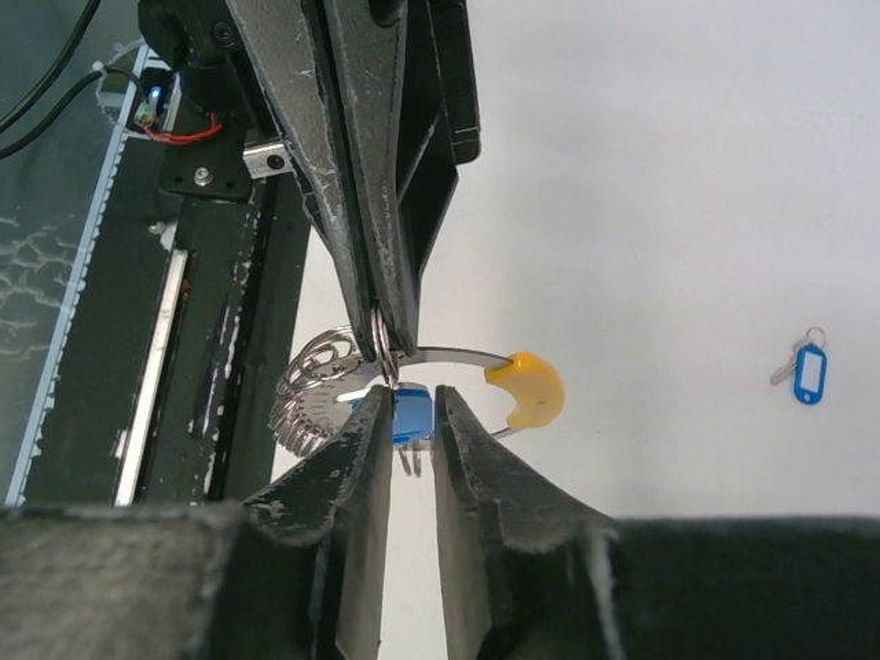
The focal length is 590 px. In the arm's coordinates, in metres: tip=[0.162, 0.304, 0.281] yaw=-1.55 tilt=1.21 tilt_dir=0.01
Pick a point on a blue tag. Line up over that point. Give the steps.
Blue tag: at (813, 358)
Going straight down, the gripper lands at: (411, 398)
Gap right in the picture ≈ 0.324 m
Gap up in the picture ≈ 0.093 m
Picture right, in the arm's axes = (cos(yaw), sin(yaw)) = (cos(-1.55), sin(-1.55)) = (0.021, -1.000)
Picture up, in the arm's axes = (-sin(yaw), cos(yaw)) = (1.000, 0.021)
Move = gap right · picture right + gap up · picture up = 0.324 · (0.021, -1.000) + 0.093 · (1.000, 0.021) = (0.100, -0.322) m
Goal = tip + move = (0.162, 0.304) + (0.100, -0.322) = (0.262, -0.018) m
Length of the move = √(0.100² + (-0.322)²) = 0.337 m
Lined up before the move (within 0.02 m)? 0.337 ≥ 0.02, so no
